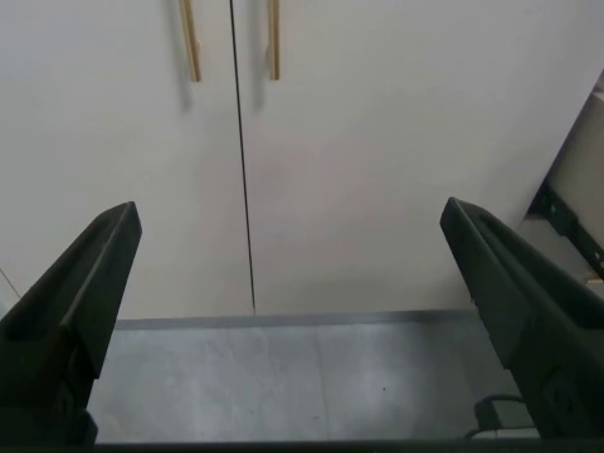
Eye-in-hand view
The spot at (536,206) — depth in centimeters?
65.1 cm.

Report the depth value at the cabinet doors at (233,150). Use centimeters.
52.0 cm.

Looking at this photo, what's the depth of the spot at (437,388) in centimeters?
82.6 cm.

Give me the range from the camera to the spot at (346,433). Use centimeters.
74.9 cm.

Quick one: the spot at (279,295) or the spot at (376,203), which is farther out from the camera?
The spot at (279,295).

